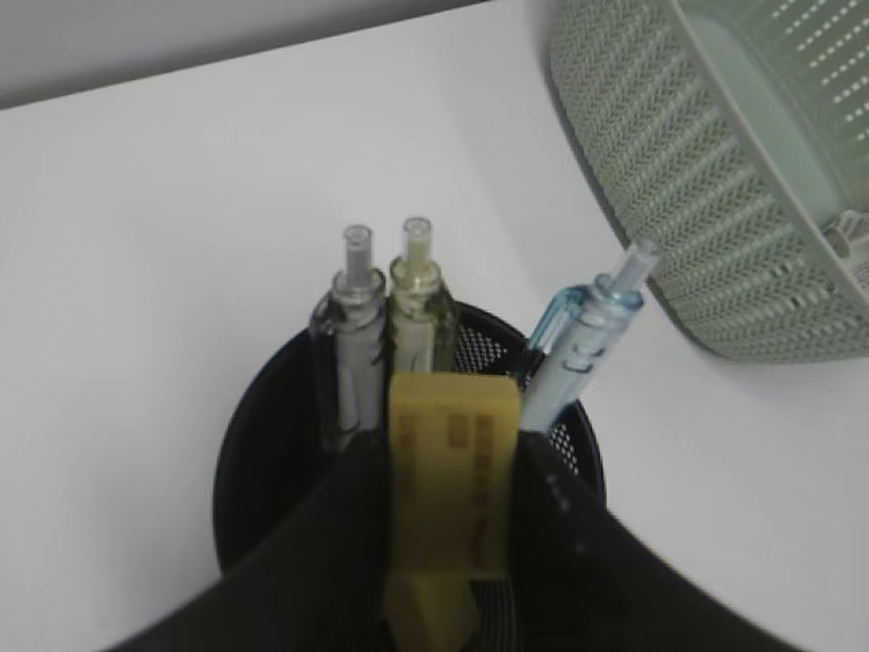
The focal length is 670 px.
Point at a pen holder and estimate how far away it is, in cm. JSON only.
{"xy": [273, 461], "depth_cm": 14.3}
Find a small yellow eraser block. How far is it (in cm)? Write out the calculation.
Pixel: (454, 421)
Opposite edges: (454, 374), (454, 576)
Span in the image = 576 - 374 = 202 px
Real span: about 3.4 cm
Depth = focal length * real span / span in the image = 670 * 3.4 / 202 = 11.3 cm
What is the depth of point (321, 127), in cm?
27.0
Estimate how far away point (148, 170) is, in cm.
24.5
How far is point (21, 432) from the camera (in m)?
0.207
